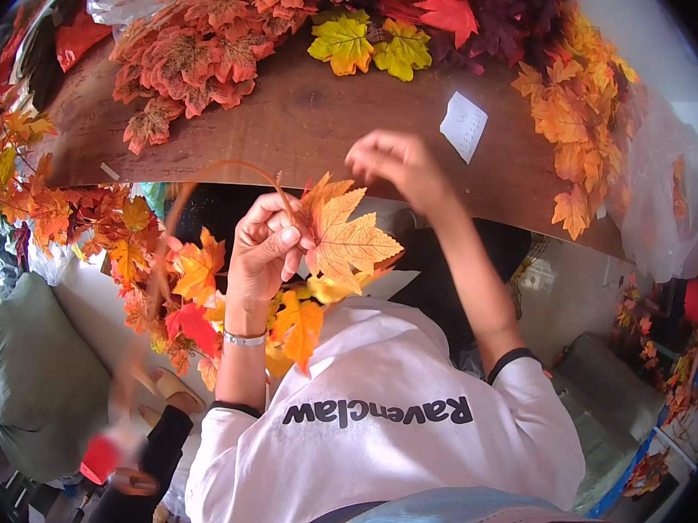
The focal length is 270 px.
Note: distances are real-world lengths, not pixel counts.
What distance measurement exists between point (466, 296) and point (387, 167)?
20.3 cm

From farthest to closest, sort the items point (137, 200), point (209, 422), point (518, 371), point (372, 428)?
point (137, 200), point (209, 422), point (518, 371), point (372, 428)

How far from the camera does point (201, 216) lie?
30.9 cm

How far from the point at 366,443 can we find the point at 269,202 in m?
0.230

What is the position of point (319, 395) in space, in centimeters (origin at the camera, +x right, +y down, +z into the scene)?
(-2.7, 13.1, 23.9)

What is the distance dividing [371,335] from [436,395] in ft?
0.525

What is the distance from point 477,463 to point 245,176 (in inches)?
15.73

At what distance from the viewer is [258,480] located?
6.13 inches

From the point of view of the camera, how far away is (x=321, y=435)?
20.2 cm

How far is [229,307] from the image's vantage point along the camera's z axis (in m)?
0.274

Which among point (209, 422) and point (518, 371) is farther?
point (209, 422)

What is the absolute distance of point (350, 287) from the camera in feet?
0.748

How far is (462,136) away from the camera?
13.47 inches

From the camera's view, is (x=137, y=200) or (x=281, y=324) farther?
(x=137, y=200)

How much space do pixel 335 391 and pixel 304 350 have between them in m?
0.060

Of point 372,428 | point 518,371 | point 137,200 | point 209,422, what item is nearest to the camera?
point 372,428

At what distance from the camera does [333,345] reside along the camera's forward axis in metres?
0.369

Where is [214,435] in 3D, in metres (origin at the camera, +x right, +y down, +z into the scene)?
(-0.155, 0.205, 0.237)

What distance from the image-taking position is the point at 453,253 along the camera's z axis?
313 mm

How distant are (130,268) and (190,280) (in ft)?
0.946

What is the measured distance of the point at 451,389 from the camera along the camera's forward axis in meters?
0.236

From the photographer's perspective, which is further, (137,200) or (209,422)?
(137,200)

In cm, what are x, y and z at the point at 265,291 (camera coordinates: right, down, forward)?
(-8.7, 3.1, 27.0)
